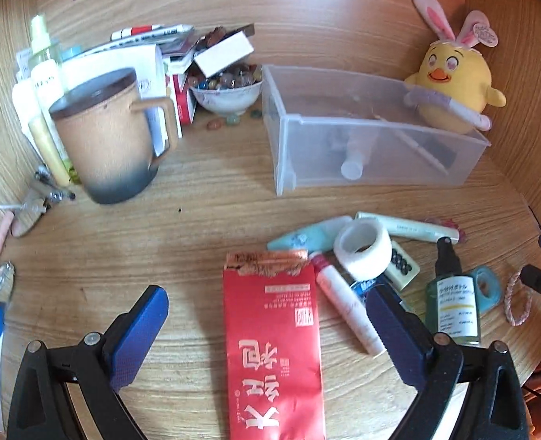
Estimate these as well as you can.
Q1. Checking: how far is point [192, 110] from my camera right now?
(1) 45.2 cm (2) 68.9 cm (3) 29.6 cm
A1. 3

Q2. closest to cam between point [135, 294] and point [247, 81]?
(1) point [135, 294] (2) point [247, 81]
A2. 1

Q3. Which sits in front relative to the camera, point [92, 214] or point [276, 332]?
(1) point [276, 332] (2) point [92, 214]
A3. 1

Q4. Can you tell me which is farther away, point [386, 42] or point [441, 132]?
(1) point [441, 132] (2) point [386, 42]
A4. 2

